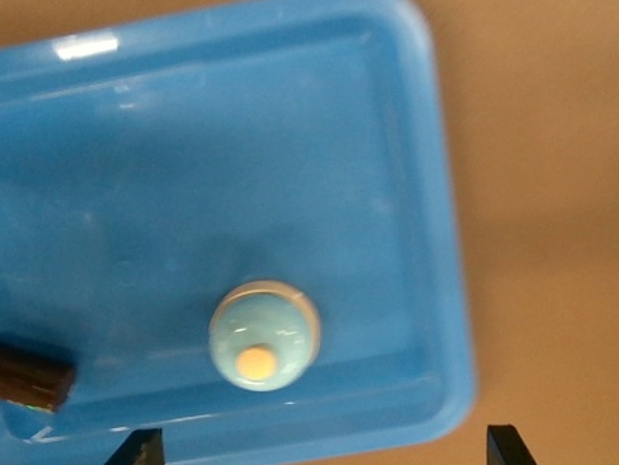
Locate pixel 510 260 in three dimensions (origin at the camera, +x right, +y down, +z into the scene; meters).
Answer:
(0.122, 0.017, 0.323)

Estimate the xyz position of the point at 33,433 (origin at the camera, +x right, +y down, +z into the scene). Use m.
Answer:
(-0.185, 0.135, 0.385)

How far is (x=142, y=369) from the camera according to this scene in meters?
0.363

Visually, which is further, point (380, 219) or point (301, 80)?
point (380, 219)

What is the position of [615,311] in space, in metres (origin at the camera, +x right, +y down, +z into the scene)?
(0.193, 0.050, 0.328)

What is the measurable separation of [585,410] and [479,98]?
0.222 metres

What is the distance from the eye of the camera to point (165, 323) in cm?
35.1

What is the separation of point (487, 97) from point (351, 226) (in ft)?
0.346

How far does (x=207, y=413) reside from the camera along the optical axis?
36.4 cm

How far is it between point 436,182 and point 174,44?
146 millimetres

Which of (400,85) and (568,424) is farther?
(568,424)

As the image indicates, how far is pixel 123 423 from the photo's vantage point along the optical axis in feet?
1.224

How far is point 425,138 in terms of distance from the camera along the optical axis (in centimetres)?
27.5

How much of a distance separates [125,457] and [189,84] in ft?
0.712

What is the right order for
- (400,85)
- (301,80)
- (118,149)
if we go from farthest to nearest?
(118,149) > (301,80) > (400,85)

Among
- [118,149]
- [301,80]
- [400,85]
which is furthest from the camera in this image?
[118,149]

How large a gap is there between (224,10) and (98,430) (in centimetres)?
28.0

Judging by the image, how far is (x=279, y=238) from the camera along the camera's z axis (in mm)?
328

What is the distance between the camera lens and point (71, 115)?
31.5 centimetres

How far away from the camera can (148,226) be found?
33.2 centimetres

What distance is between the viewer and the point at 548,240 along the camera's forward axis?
1.041 feet

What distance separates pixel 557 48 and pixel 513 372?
20.1cm
